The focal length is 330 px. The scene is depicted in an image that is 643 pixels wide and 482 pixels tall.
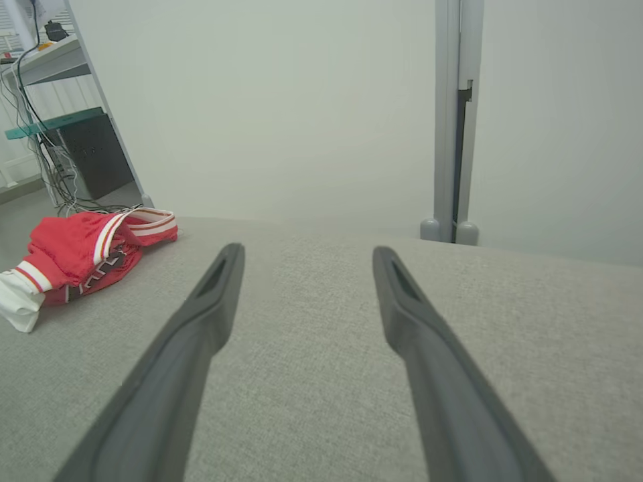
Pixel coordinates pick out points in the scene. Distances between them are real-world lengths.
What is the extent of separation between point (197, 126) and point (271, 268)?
0.657 m

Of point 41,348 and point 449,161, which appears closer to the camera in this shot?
point 41,348

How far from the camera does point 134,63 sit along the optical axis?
85.4 centimetres

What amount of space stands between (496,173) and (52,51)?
1.415 meters

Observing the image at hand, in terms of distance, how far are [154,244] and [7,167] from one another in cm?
281.0

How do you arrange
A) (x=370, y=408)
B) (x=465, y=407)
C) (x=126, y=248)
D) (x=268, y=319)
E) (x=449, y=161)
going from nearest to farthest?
(x=465, y=407), (x=370, y=408), (x=268, y=319), (x=126, y=248), (x=449, y=161)

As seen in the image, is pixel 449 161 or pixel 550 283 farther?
pixel 449 161

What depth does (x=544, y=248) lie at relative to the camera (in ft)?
1.962

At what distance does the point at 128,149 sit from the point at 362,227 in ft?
2.714

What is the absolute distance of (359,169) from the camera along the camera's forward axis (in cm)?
69.8

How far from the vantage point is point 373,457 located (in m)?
0.178

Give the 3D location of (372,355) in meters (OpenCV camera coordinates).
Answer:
(0.036, 0.083, 0.239)

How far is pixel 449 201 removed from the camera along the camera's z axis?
0.646 metres

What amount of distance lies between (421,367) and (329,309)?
0.722 feet

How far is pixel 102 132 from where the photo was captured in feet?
6.512

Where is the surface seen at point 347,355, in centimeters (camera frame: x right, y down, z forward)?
(1.9, 8.4, 24.1)

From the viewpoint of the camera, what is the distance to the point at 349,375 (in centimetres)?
22.6

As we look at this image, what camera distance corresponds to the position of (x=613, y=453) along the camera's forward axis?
0.163 m

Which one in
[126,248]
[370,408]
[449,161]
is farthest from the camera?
[449,161]

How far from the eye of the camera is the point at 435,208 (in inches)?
26.14

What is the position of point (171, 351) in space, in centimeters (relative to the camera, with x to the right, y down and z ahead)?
(-3.1, 2.3, 6.8)

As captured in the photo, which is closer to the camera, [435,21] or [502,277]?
[502,277]

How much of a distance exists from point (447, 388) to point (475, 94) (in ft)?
1.920
